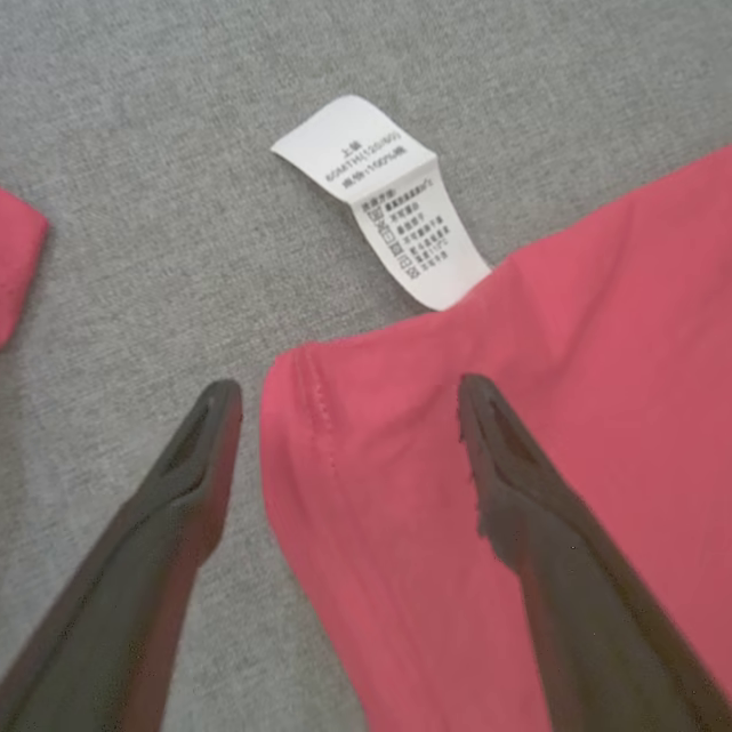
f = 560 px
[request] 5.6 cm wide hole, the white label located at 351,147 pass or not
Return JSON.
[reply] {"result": true}
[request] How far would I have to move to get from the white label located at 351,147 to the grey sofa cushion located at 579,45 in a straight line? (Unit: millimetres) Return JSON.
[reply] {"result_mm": 74}
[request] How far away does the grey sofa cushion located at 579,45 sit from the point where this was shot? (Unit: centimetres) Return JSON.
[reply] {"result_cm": 15.2}
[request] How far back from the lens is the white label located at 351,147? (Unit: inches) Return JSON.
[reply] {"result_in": 5.3}
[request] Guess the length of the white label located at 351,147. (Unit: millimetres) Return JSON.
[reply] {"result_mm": 59}
